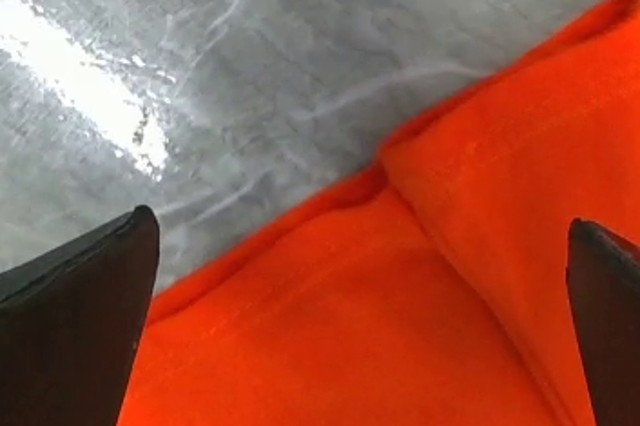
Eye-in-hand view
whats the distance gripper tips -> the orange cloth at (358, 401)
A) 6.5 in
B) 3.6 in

B

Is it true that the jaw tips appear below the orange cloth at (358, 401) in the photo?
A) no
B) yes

A

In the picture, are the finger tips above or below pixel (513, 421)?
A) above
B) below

A

